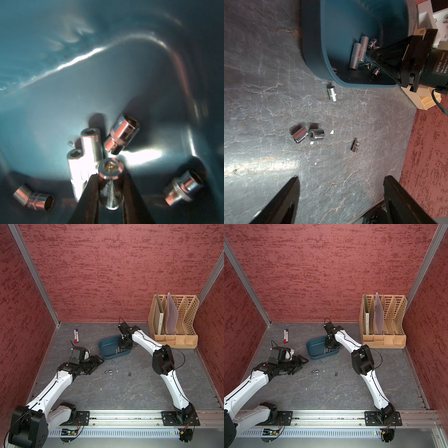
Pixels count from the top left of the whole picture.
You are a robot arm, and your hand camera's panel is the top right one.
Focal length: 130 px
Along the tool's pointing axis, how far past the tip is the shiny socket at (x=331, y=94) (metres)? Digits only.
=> 0.154
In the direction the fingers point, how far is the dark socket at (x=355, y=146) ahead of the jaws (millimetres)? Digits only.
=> 177
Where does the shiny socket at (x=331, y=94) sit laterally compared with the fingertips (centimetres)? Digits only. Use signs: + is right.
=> -1.7
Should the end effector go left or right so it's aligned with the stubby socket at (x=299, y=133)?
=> left
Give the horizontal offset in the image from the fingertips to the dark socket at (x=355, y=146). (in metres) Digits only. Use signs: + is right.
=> +0.035
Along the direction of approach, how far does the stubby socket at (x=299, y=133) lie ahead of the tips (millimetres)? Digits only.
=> 93
